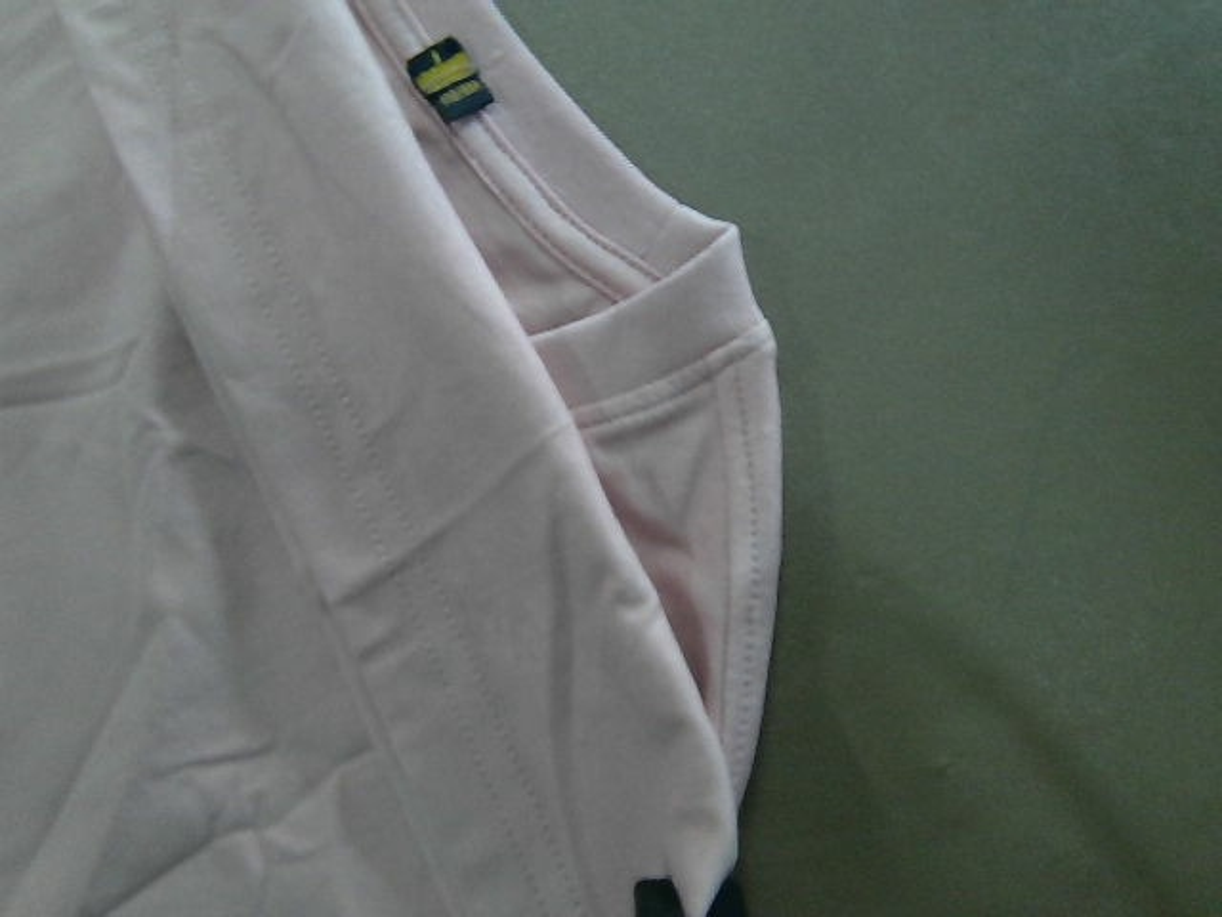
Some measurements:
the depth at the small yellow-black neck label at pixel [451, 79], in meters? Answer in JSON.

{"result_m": 0.179}

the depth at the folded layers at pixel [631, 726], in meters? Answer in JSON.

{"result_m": 0.159}

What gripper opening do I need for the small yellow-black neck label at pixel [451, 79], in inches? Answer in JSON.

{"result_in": 0.5}

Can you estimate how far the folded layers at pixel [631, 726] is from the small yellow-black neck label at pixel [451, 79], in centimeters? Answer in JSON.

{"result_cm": 13.2}

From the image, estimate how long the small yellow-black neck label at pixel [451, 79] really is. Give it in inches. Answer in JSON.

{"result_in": 0.7}

